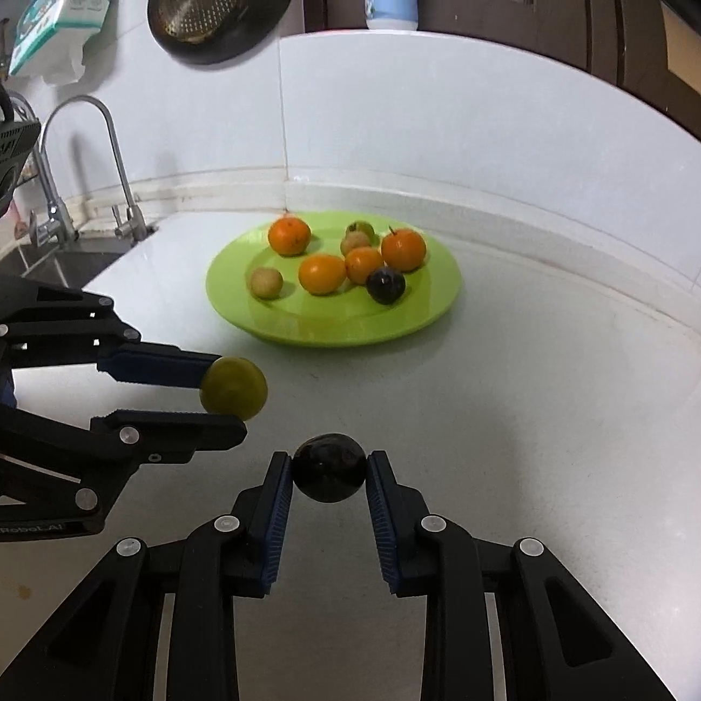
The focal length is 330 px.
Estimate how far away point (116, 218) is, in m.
0.366
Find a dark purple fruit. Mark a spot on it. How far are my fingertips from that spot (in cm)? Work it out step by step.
Where the fingertips would meet: pixel (331, 463), depth ≈ 12.9 cm
Dark purple fruit: pixel (328, 467), depth ≈ 11.2 cm
Forward = object depth − fingertip depth = 11.2 − 12.9 = -1.7 cm
Right of the fingertips ≈ -0.1 cm
Down from the fingertips ≈ -0.3 cm
Distance = √(forward² + right² + down²) = √((-1.7)² + (-0.1)² + (-0.3)²) = 1.7 cm
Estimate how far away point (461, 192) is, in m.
0.317
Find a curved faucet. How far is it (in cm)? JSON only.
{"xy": [121, 163], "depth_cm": 32.8}
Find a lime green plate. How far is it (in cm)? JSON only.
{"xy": [432, 308], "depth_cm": 22.7}
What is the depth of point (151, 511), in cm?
15.0
